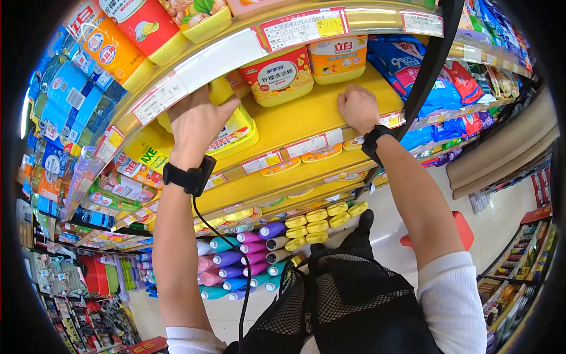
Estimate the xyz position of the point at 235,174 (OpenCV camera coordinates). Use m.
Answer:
(-0.125, -0.020, 0.417)

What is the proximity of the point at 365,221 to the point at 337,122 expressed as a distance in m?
1.115

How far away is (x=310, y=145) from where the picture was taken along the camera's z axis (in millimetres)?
388

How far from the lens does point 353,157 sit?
2.336 feet

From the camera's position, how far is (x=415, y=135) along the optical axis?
56.6 centimetres

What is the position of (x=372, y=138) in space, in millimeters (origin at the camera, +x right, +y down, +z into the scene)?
(153, -81, 301)

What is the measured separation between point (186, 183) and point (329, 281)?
30.2cm

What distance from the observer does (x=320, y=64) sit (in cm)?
33.9

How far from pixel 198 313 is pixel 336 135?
0.438 metres

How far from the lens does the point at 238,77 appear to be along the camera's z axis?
39.6cm

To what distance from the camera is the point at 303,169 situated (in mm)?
655

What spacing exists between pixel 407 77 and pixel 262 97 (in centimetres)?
37.6

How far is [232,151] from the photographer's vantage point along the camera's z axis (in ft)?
1.254

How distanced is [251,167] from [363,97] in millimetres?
295

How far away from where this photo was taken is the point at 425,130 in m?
0.563

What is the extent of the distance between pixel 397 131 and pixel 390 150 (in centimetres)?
19.5

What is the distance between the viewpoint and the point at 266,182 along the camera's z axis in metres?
0.663

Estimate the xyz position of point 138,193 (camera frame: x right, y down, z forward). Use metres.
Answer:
(-0.434, 0.030, 0.386)
